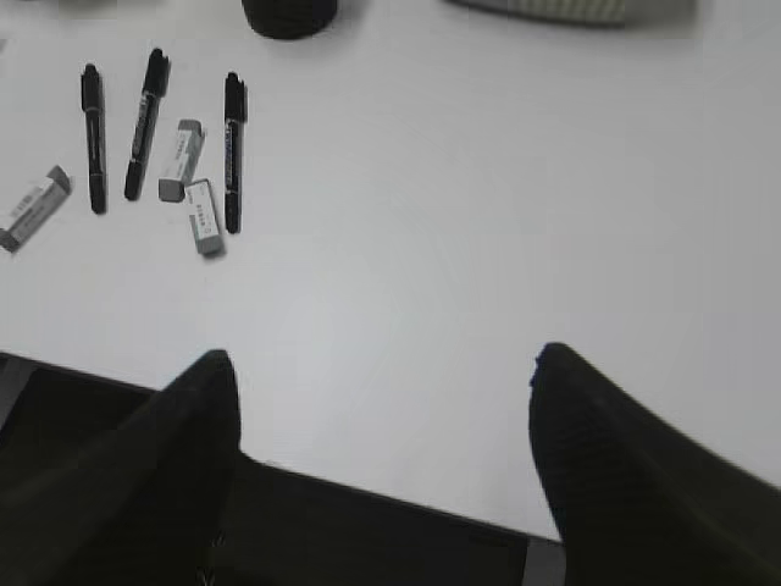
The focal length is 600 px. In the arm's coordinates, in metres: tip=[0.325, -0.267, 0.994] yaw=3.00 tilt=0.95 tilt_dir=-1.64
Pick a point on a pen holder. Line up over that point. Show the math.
Pen holder: pixel (277, 18)
Going straight down, the gripper lands at: (426, 526)
Gap right in the picture: about -0.094 m
Gap up in the picture: about 0.357 m
Picture right, in the arm's axes = (cos(yaw), sin(yaw)) = (cos(3.00), sin(3.00)) = (-0.990, 0.141)
Picture up, in the arm's axes = (-sin(yaw), cos(yaw)) = (-0.141, -0.990)
Move = gap right * picture right + gap up * picture up = -0.094 * (-0.990, 0.141) + 0.357 * (-0.141, -0.990) = (0.043, -0.367) m
Goal = tip + move = (0.325, -0.267) + (0.043, -0.367) = (0.368, -0.634) m
Distance to move = sqrt(0.043^2 + (-0.367)^2) = 0.370 m
Lined up to begin with (within 0.02 m)? 0.370 >= 0.02, so no
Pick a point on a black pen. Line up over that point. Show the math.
Black pen: pixel (153, 92)
Going straight down, the gripper lands at: (426, 526)
Gap right in the picture: about -0.184 m
Gap up in the picture: about 0.298 m
Picture right, in the arm's axes = (cos(yaw), sin(yaw)) = (cos(3.00), sin(3.00)) = (-0.990, 0.141)
Picture up, in the arm's axes = (-sin(yaw), cos(yaw)) = (-0.141, -0.990)
Move = gap right * picture right + gap up * picture up = -0.184 * (-0.990, 0.141) + 0.298 * (-0.141, -0.990) = (0.140, -0.321) m
Goal = tip + move = (0.325, -0.267) + (0.140, -0.321) = (0.465, -0.588) m
Distance to move = sqrt(0.140^2 + (-0.321)^2) = 0.350 m
Lined up to begin with (within 0.02 m)? 0.350 >= 0.02, so no
